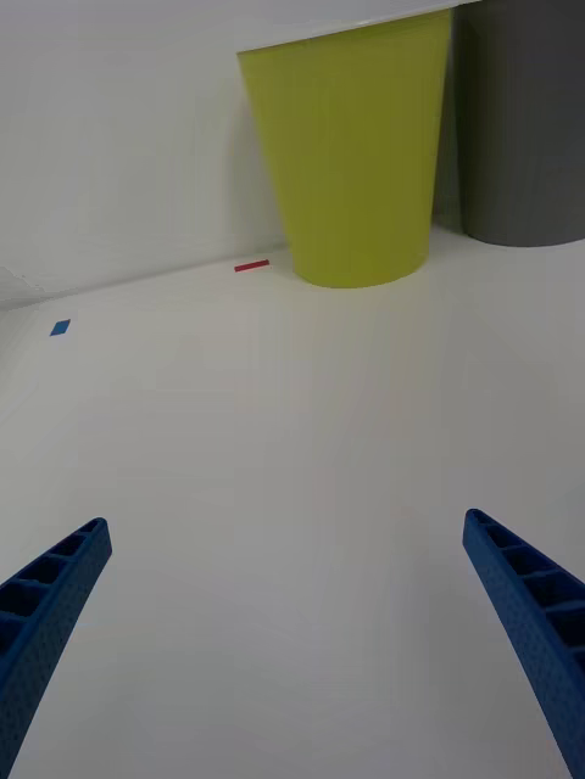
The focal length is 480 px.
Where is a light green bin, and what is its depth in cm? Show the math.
Location: (354, 160)
Opposite edges: (344, 32), (396, 279)
Span in the image = √((396 - 344)² + (279 - 32)²) = 252 px
Real span ≈ 23.2 cm
Distance = focal length · real span / span in the image = 480 · 23.2 / 252 = 44.2 cm
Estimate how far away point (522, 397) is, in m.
0.34
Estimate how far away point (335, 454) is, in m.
0.33
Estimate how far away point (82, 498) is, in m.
0.33
